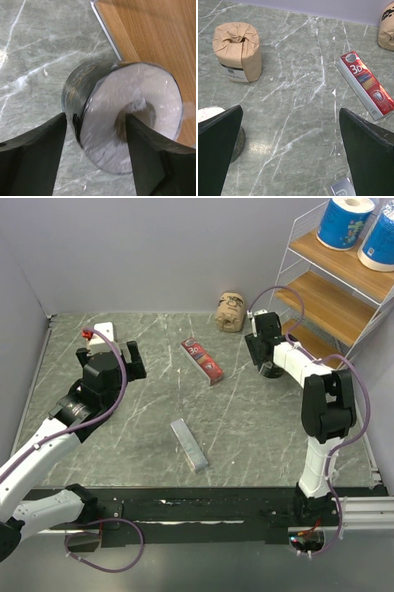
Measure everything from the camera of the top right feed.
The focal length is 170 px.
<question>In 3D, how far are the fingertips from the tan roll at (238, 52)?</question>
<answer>26.0 cm</answer>
